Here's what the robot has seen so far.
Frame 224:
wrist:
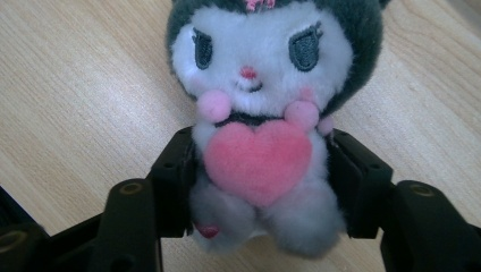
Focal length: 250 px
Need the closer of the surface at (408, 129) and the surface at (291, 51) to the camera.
The surface at (291, 51).

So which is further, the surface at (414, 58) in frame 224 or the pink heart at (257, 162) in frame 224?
The surface at (414, 58) in frame 224.

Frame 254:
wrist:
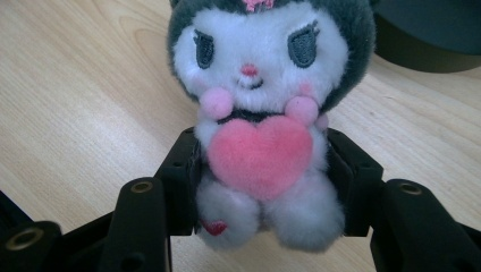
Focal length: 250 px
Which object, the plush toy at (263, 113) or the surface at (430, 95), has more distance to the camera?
The surface at (430, 95).

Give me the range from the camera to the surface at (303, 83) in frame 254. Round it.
0.07 meters.

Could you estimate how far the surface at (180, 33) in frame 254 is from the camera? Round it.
0.07 meters.

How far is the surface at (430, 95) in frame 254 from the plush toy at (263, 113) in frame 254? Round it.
0.15 meters.

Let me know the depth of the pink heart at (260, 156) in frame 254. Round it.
0.06 meters.

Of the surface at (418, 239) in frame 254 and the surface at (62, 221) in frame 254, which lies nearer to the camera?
The surface at (418, 239) in frame 254.

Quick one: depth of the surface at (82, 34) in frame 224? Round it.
0.12 meters.

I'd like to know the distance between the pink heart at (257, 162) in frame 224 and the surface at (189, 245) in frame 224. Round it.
0.08 meters.

